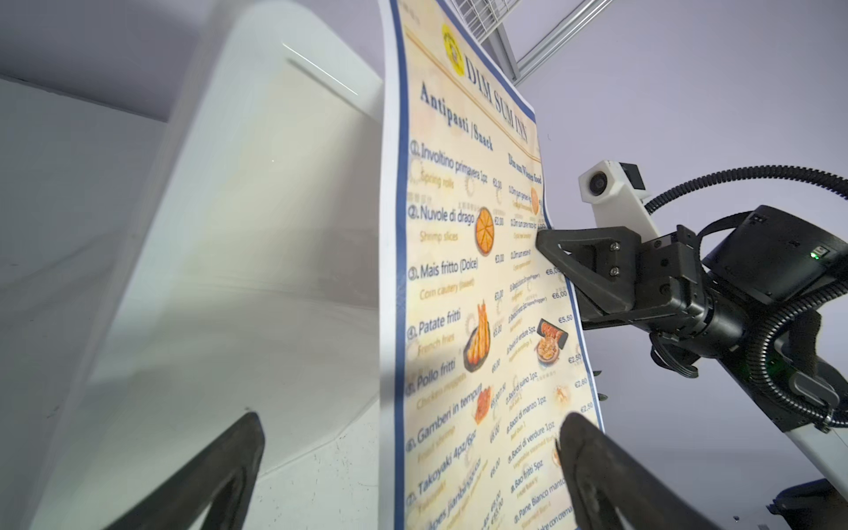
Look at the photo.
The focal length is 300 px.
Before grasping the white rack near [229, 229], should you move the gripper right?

No

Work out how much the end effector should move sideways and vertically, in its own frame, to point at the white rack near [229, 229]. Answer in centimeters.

Left 5.3 centimeters / up 5.7 centimeters

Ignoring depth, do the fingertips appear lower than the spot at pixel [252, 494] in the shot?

No

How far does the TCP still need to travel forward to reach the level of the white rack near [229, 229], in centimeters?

1.6 centimeters

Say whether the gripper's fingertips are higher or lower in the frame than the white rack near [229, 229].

Lower

